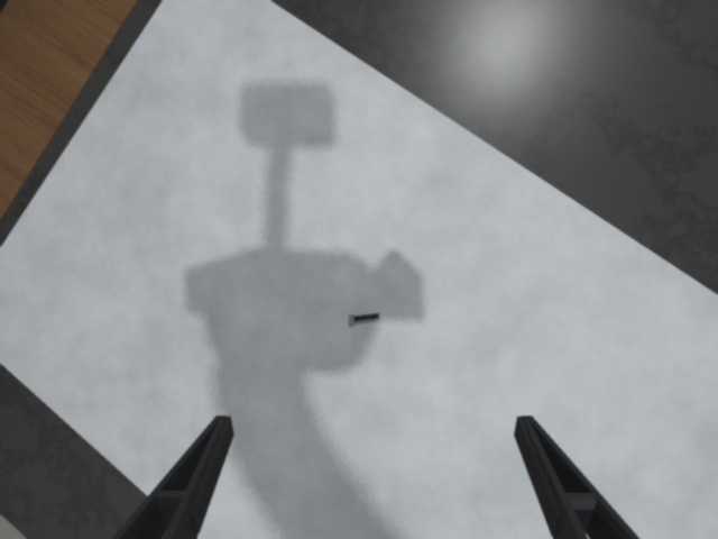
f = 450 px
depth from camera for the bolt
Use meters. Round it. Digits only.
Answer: 0.37
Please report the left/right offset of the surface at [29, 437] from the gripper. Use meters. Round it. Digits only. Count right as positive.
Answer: -0.32
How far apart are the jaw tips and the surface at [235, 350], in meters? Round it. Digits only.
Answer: 0.28
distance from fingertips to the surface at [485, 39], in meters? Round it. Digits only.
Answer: 0.35
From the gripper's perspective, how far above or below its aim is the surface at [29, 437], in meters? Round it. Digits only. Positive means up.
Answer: -0.23
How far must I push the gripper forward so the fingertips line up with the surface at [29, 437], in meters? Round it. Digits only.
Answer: 0.20
